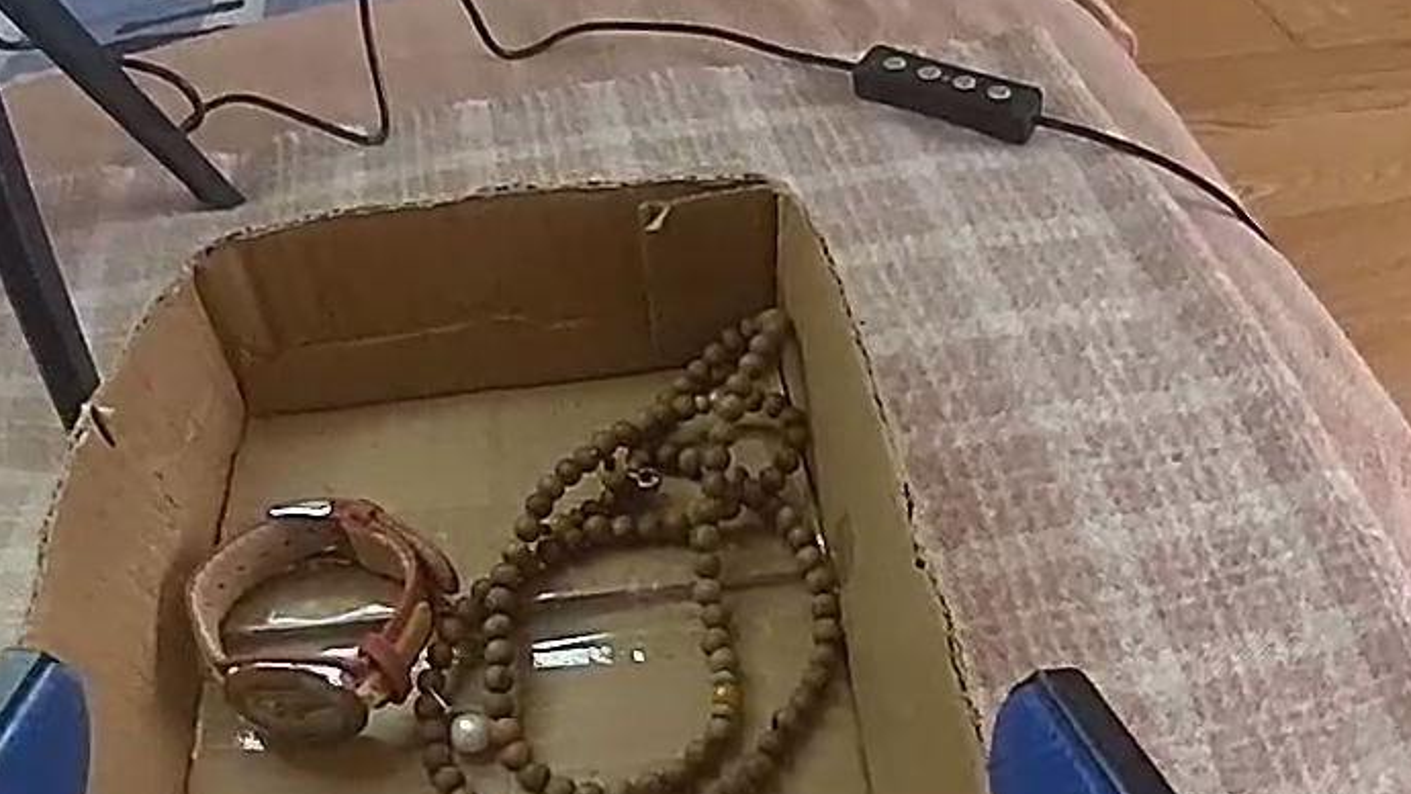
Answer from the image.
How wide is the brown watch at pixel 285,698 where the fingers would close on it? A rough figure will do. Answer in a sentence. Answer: For the brown watch at pixel 285,698, the width is 6 centimeters.
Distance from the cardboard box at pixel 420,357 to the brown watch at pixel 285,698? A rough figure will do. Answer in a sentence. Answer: The distance separating the brown watch at pixel 285,698 and the cardboard box at pixel 420,357 is roughly 11 centimeters.
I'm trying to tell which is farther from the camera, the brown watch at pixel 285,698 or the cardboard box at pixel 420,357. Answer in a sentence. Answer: Looking at the brown watch at pixel 285,698 and the cardboard box at pixel 420,357, the one further back is the cardboard box.
